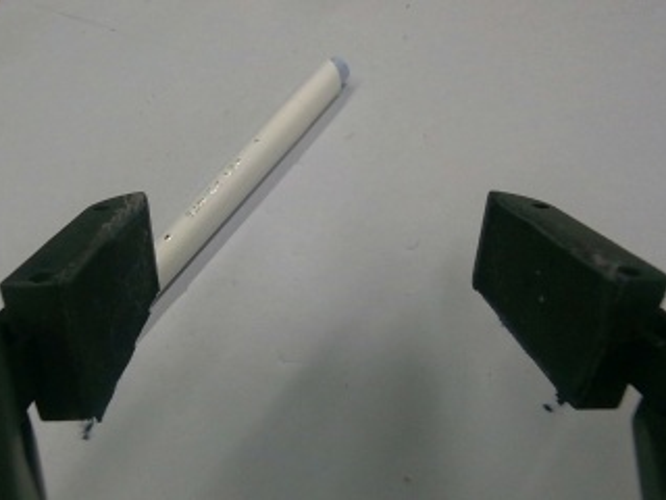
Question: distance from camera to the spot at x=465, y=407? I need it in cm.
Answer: 11.6

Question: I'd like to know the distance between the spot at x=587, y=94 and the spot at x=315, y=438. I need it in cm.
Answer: 14.7

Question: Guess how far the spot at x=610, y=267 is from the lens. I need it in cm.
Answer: 7.6

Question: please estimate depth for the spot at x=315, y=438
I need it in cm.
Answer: 11.8

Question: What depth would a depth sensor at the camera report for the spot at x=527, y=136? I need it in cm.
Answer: 15.9

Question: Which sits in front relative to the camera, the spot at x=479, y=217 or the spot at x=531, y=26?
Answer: spot at x=479, y=217

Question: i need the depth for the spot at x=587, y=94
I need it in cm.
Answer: 16.5

